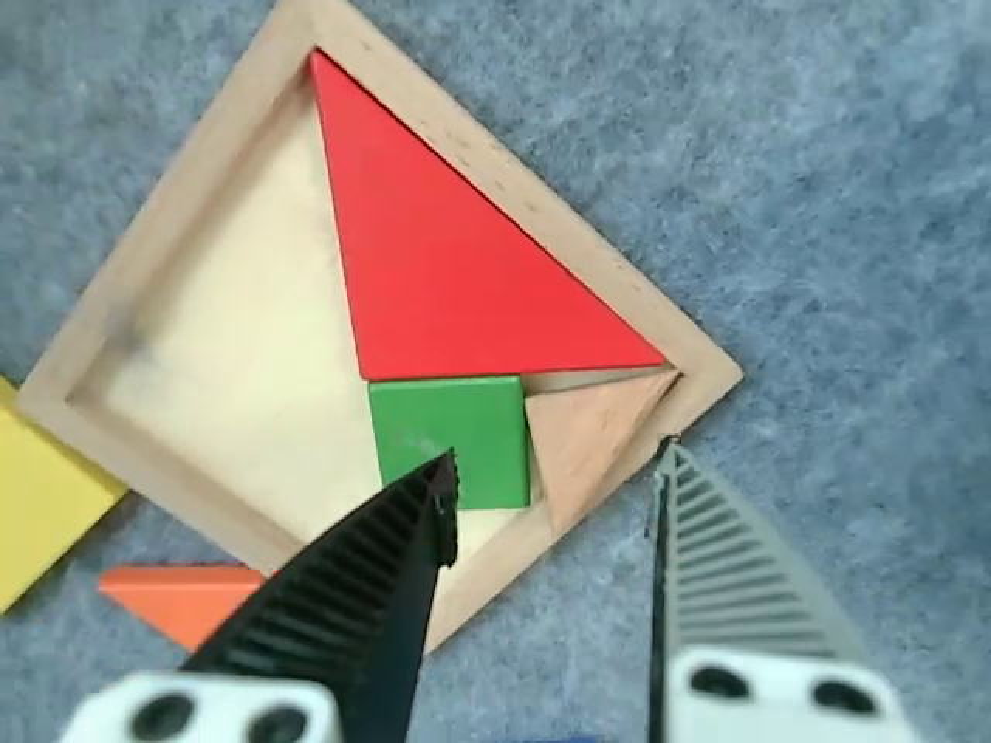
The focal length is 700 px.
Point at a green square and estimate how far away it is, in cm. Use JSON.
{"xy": [459, 434], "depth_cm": 16.3}
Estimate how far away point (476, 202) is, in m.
0.143
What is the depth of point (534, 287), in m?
0.149
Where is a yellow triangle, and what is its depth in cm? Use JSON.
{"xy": [39, 503], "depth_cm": 17.7}
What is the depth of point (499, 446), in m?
0.164
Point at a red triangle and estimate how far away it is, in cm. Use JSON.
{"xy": [449, 263], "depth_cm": 14.7}
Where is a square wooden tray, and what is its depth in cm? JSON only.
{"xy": [511, 198], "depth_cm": 14.2}
